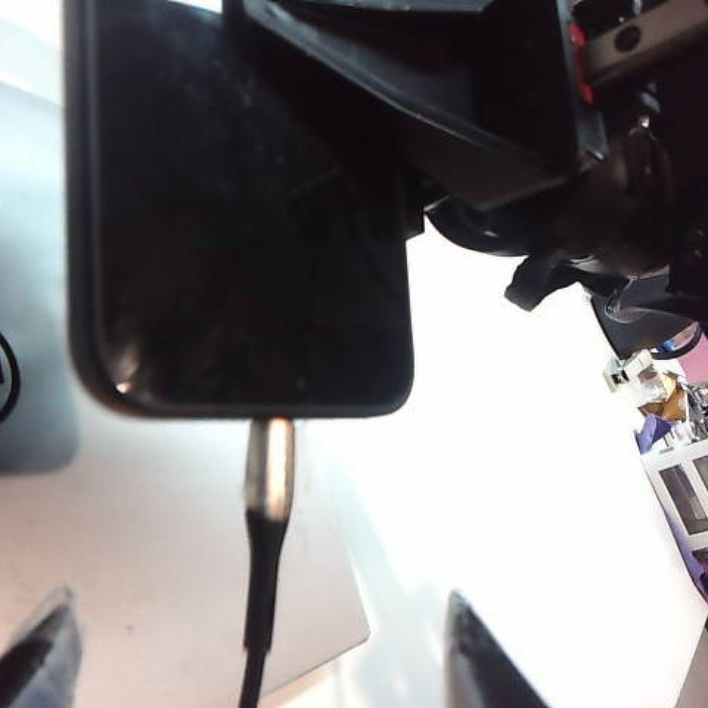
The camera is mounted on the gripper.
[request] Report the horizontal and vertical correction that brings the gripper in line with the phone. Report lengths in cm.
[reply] Left: 0.7 centimetres, up: 4.0 centimetres
